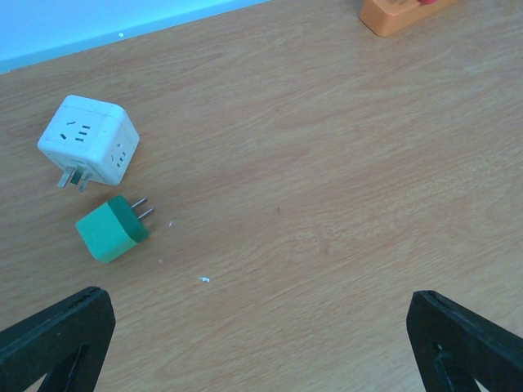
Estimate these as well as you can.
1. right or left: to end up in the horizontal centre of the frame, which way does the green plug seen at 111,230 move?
Right.
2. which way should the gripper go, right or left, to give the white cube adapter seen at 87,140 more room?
Right.
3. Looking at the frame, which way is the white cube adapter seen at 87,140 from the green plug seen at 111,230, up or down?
Up.
